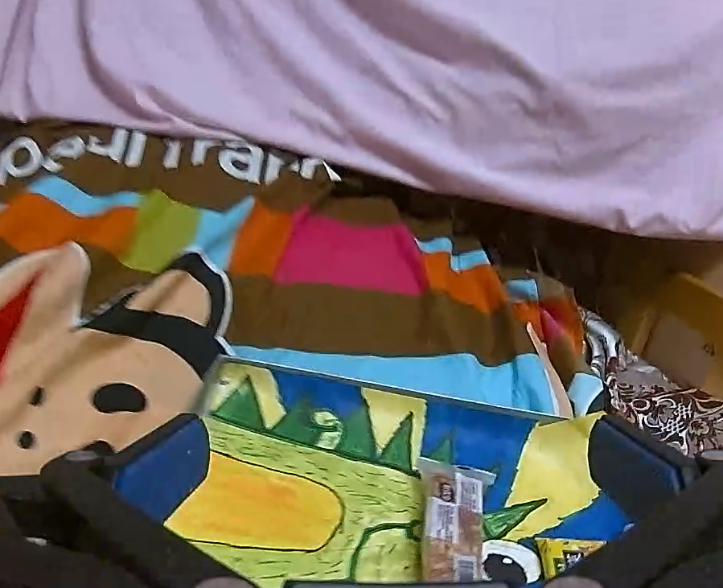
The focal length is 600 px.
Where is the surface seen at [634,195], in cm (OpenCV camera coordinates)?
(31.4, -11.2, 63.0)

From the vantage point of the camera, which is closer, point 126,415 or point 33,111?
point 126,415

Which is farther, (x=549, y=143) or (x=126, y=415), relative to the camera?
(x=549, y=143)

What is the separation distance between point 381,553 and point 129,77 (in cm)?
56.1

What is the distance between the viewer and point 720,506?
7.3 centimetres

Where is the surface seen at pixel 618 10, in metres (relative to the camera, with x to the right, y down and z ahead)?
(0.291, -0.326, 0.582)

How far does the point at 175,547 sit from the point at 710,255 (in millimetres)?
744

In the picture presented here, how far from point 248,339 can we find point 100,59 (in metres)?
0.41

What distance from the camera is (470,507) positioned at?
1.267 feet

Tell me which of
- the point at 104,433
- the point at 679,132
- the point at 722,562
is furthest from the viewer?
the point at 679,132

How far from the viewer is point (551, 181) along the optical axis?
63.8 centimetres

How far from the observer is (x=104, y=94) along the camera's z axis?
0.63 m

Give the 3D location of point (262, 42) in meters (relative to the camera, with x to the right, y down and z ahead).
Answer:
(-0.118, -0.290, 0.642)

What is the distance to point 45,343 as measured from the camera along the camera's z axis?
0.41 metres

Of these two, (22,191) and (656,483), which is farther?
(22,191)

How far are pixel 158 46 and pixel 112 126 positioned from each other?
0.393ft

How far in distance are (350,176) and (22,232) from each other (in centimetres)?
35.0

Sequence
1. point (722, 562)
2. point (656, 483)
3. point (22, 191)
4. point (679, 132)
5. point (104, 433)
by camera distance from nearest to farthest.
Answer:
point (722, 562)
point (656, 483)
point (104, 433)
point (22, 191)
point (679, 132)

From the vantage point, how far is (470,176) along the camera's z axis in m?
0.64

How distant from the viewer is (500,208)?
2.497 ft

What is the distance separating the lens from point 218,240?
535mm

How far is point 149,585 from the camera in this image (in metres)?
0.06

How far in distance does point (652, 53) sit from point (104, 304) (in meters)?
0.62
